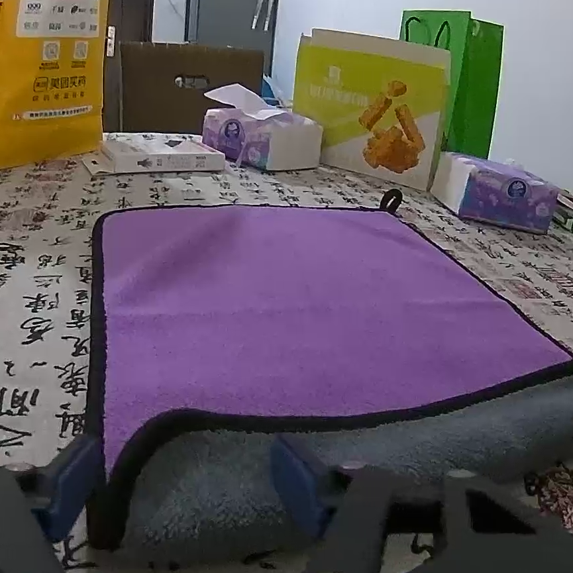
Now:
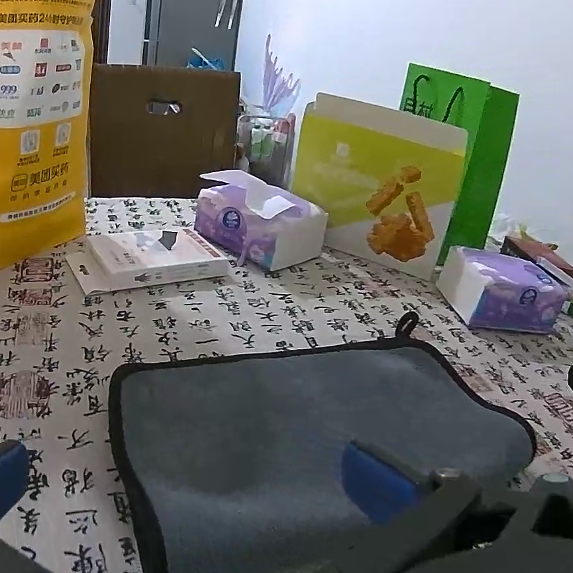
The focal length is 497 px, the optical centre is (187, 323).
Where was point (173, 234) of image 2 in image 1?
[179, 142]
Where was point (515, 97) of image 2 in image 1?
[499, 29]
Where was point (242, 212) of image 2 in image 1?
[241, 121]
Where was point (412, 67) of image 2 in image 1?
[405, 14]
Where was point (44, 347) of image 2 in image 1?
[47, 198]
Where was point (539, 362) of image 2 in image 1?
[533, 249]
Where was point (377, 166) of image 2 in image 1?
[367, 85]
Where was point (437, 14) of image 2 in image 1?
out of view
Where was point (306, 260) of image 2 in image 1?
[303, 168]
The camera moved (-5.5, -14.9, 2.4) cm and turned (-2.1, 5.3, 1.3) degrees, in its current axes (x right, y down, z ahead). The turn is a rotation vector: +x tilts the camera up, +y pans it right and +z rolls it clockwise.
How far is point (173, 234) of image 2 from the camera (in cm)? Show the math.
Match in image 1: (179, 142)
Lens distortion: too large to triangulate
Estimated depth ≈ 56.3 cm
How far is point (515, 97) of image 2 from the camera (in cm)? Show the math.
Match in image 1: (499, 29)
Lens distortion: too large to triangulate
Estimated depth ≈ 52.2 cm
